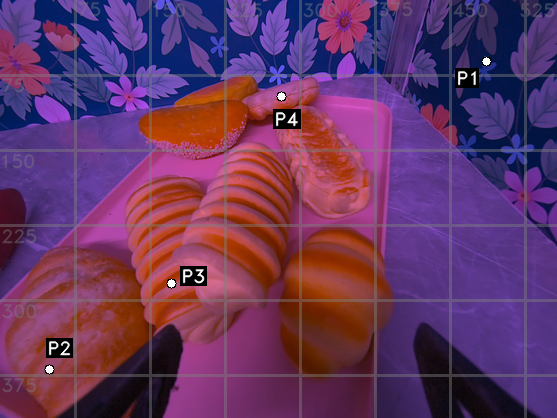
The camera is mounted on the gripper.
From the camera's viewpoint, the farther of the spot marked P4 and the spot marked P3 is the spot marked P4.
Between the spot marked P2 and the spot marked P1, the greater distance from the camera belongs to the spot marked P1.
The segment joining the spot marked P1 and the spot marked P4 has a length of 257 millimeters.
